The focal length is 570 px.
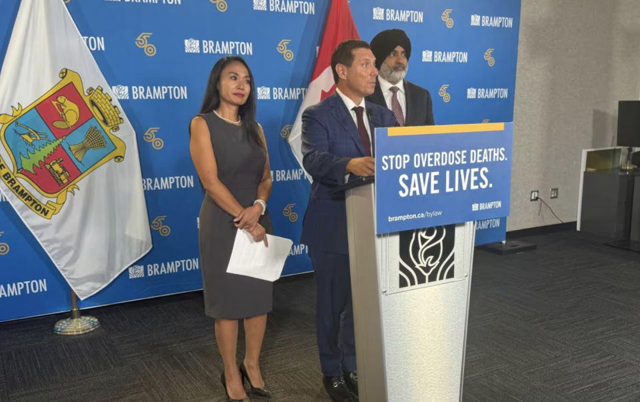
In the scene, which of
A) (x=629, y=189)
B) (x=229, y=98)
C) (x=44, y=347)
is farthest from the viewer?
(x=629, y=189)

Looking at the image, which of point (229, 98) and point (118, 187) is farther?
point (118, 187)

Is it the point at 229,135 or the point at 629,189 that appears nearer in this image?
the point at 229,135

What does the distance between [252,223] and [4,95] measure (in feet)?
5.77

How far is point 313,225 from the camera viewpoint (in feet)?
7.72

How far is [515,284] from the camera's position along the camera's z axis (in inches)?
166

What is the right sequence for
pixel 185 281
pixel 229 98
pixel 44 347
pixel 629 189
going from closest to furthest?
pixel 229 98, pixel 44 347, pixel 185 281, pixel 629 189

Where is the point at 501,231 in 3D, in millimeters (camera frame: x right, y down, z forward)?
(1678, 278, 5301)

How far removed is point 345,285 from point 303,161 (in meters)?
0.55

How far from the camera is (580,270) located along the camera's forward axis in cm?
460

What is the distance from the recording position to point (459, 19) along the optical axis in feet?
15.6

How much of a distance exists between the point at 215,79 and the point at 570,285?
10.3ft

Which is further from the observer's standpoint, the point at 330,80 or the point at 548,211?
the point at 548,211

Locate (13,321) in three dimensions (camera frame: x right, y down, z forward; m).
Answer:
(-1.92, 0.75, 3.57)

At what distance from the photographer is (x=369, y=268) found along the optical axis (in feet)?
5.50

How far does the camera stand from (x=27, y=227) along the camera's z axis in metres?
3.28

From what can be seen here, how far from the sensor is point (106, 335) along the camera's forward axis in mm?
3334

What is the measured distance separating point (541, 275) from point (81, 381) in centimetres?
337

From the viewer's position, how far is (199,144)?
2.31m

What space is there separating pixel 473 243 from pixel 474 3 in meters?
3.58

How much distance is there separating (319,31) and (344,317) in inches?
97.8

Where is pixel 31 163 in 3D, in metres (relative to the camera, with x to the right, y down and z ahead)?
(-1.63, -0.21, 3.22)

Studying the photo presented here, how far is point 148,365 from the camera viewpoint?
292cm
